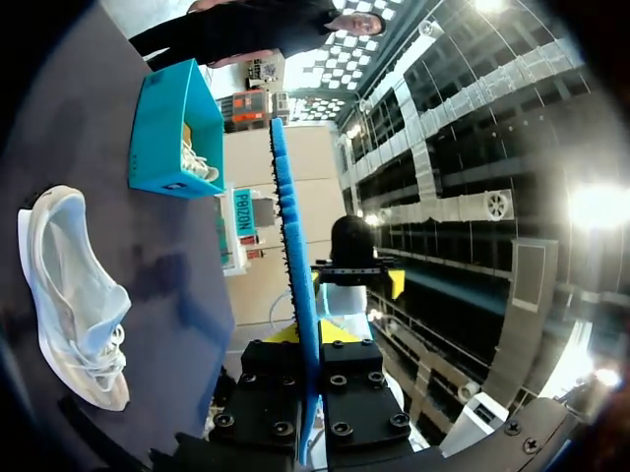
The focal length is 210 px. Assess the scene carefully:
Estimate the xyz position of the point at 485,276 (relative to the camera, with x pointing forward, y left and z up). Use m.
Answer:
(3.408, -3.841, -0.801)

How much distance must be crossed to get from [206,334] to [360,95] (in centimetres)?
913.0

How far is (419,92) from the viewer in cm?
401.5

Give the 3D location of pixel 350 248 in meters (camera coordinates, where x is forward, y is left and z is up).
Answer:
(0.321, -0.059, -0.012)

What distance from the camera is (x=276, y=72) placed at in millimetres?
5590

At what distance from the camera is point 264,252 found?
2.246 m

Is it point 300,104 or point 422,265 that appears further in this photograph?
point 300,104

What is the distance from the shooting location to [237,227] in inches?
67.50

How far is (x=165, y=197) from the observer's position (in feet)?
1.517

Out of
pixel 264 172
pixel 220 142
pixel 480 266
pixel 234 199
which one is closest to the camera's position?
pixel 220 142

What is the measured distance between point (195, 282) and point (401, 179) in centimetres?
630.1

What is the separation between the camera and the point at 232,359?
211.1 cm

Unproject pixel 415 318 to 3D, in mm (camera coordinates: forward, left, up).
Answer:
(5312, -3023, -2279)

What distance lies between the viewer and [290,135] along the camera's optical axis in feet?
8.078

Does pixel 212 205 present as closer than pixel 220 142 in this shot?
No

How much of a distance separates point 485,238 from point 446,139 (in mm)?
2561

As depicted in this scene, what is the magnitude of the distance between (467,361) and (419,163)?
524.7cm

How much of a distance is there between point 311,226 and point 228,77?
189.62 inches

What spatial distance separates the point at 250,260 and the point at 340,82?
305.23 inches

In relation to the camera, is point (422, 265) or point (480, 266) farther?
point (422, 265)

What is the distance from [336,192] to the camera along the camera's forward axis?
2.488m

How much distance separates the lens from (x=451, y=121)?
333.6 cm

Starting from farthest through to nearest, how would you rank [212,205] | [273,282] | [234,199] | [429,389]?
[429,389] → [273,282] → [234,199] → [212,205]
